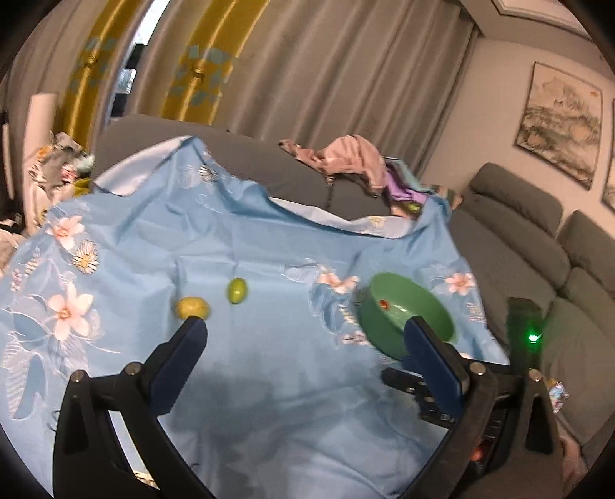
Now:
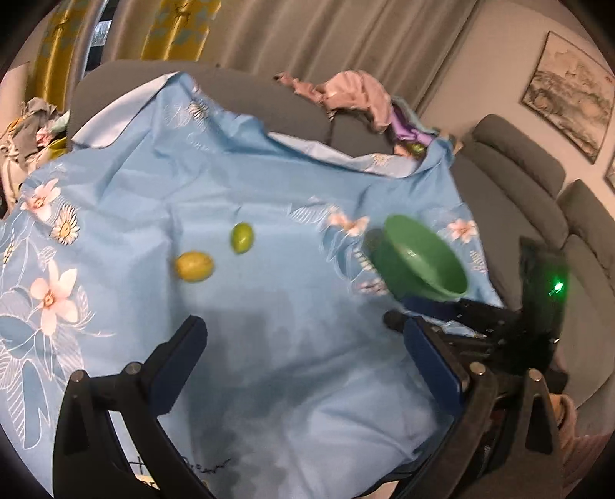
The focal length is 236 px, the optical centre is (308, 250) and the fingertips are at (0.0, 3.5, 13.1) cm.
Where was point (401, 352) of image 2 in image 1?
[380, 399]
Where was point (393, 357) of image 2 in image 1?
[373, 402]
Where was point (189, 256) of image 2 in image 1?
[189, 300]
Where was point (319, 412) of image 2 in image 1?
[299, 447]
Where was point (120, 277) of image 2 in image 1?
[129, 308]
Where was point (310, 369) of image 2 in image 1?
[293, 409]
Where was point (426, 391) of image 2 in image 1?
[404, 432]
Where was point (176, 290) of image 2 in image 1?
[175, 326]
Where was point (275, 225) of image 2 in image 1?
[268, 282]
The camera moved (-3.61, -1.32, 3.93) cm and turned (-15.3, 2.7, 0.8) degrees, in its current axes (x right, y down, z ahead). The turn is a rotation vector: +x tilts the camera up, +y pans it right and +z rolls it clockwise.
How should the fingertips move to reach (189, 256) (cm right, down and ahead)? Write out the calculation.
Match in image 1: (189, 300)
Lens distortion: too large to triangulate
Depth by eye ≈ 24.0 cm
Right of the camera ≈ -13.3 cm
Down from the camera ≈ 0.6 cm
From the fingertips = (right, down, depth) - fingertips = (-13.3, 0.6, 24.0) - (0.0, 3.5, 13.1) = (-13.3, -2.9, 10.9) cm
Between the fingers? no
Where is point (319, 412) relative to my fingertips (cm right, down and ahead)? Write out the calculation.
Match in image 1: (299, 447)
Lens distortion: too large to triangulate
Depth by eye ≈ 18.9 cm
Right of the camera ≈ 1.1 cm
Down from the camera ≈ 15.6 cm
From the fingertips = (right, down, depth) - fingertips = (1.1, 15.6, 18.9) - (0.0, 3.5, 13.1) = (1.1, 12.1, 5.8) cm
Between the fingers? no
